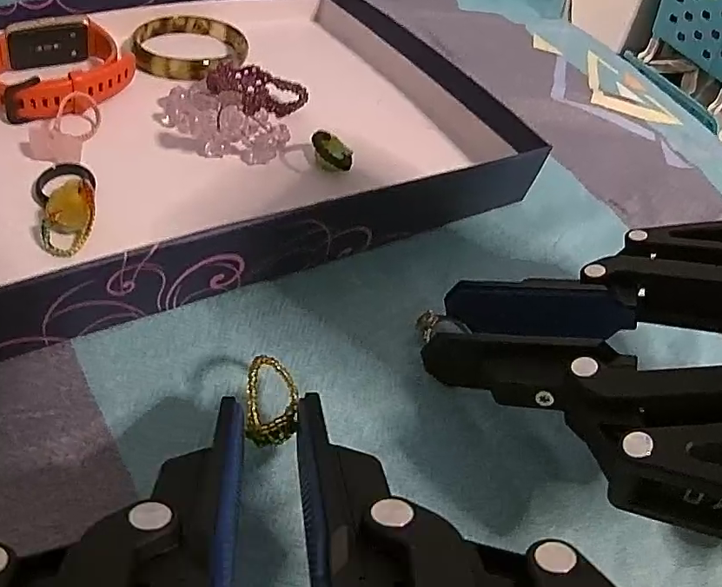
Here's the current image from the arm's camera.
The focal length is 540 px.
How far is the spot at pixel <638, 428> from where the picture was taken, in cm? 10.5
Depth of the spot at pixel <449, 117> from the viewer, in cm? 25.8
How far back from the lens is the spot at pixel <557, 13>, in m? 0.556
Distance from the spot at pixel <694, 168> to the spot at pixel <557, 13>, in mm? 317
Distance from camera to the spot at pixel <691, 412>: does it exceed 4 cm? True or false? true
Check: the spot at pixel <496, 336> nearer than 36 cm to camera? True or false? true
